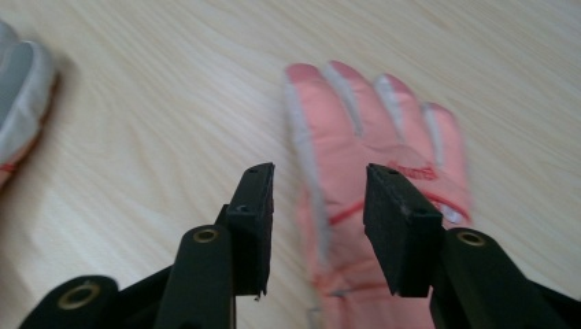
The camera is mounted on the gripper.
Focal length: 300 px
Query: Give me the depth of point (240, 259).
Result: ~7 centimetres
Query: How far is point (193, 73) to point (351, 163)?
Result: ~14 centimetres
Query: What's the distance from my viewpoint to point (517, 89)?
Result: ~22 centimetres
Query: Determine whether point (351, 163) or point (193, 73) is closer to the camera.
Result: point (351, 163)
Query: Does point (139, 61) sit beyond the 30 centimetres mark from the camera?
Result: no
